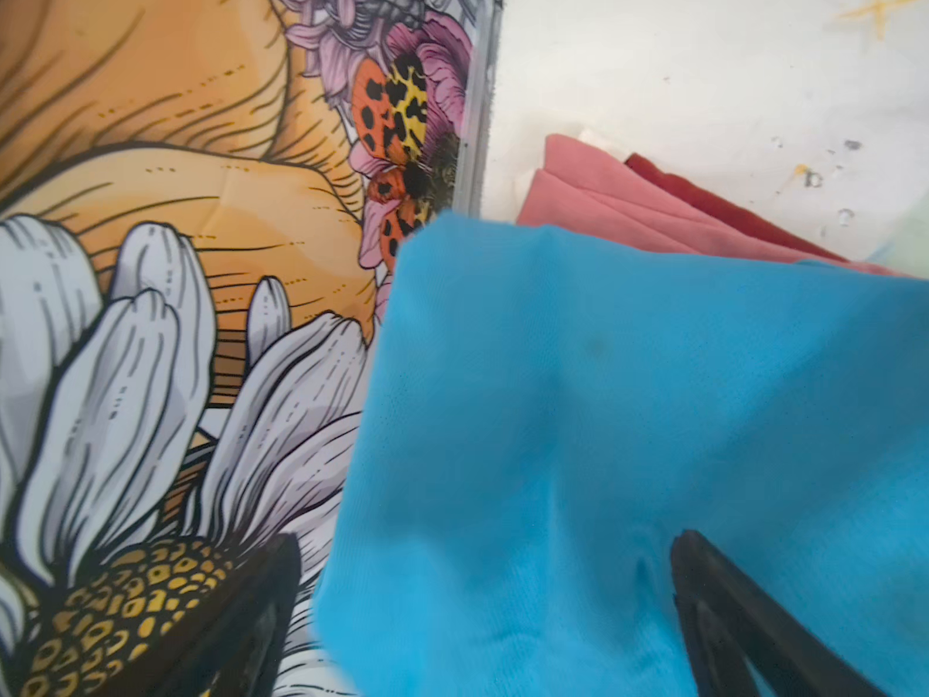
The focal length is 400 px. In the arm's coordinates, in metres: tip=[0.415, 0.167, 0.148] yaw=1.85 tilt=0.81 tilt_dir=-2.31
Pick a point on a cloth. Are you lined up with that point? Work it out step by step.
Cloth: pixel (675, 185)
Spot straight below the gripper: (605, 480)
Offset right in the picture: about 0.047 m
Offset up in the picture: about 0.128 m
Picture right, in the arm's axes = (cos(yaw), sin(yaw)) = (cos(1.85), sin(1.85)) = (-0.276, 0.961)
Picture up, in the arm's axes = (-sin(yaw), cos(yaw)) = (-0.961, -0.276)
Move = offset right * picture right + offset up * picture up = 0.047 * (-0.276, 0.961) + 0.128 * (-0.961, -0.276) = (-0.136, 0.010) m
New position = tip + move = (0.415, 0.167) + (-0.136, 0.010) = (0.279, 0.177) m
Length of the move = sqrt((-0.136)^2 + 0.010^2) = 0.136 m
Lined up (within 0.02 m)? 0.136 >= 0.02, so no
